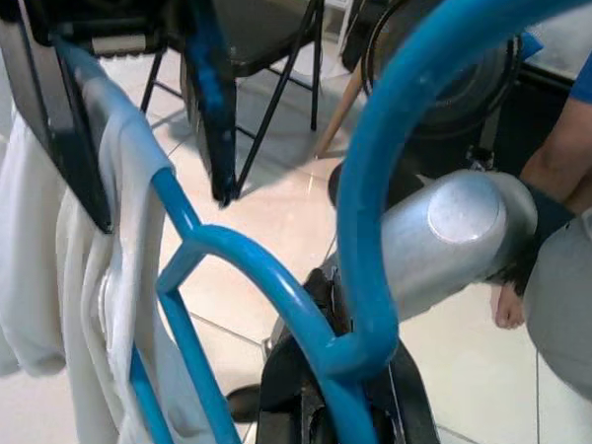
The 3D distance between the spot at (524, 215) and the blue bar @ (348, 379) comes to 25.5 centimeters.
The range from the camera to the blue bar @ (348, 379) is 6.2 centimeters.
From the viewpoint of this photo, the spot at (524, 215) is 26.8 centimeters away.
